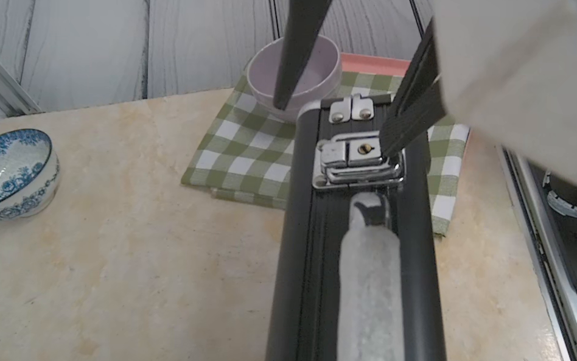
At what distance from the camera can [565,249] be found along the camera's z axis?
0.332 metres

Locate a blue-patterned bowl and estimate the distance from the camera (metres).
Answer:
(2,175), 0.551 metres

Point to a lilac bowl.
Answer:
[321,73]

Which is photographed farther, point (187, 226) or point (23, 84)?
point (23, 84)

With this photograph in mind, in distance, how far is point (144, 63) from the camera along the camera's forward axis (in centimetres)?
67.0

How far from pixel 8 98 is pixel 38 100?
0.036 m

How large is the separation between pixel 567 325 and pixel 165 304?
1.205 feet

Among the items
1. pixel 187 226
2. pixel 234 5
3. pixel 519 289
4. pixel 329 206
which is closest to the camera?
pixel 329 206

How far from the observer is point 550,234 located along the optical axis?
34.9 cm

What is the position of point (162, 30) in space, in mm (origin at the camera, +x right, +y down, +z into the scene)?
(-171, -197, 640)

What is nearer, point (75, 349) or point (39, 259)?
point (75, 349)

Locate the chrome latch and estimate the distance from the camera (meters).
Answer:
(358, 160), 0.160 meters

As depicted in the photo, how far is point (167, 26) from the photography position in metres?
0.636

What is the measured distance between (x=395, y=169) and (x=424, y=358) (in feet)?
0.224

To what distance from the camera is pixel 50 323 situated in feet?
1.421

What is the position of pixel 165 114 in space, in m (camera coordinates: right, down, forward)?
(-0.162, -0.082, 0.611)

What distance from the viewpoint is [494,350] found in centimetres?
30.9

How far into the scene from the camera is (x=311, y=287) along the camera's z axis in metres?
0.137

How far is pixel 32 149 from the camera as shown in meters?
0.553

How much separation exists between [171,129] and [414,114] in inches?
19.02
